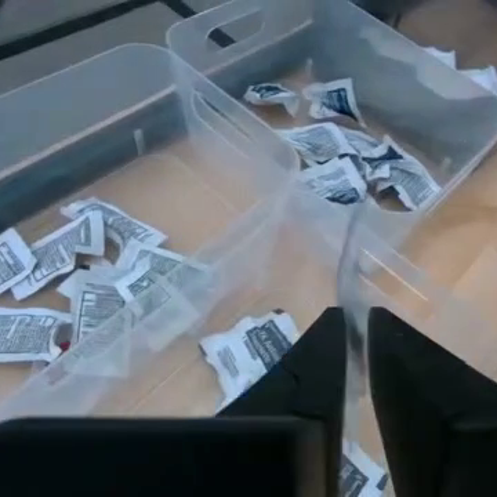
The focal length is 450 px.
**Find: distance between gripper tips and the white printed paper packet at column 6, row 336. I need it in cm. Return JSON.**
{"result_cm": 21.5}

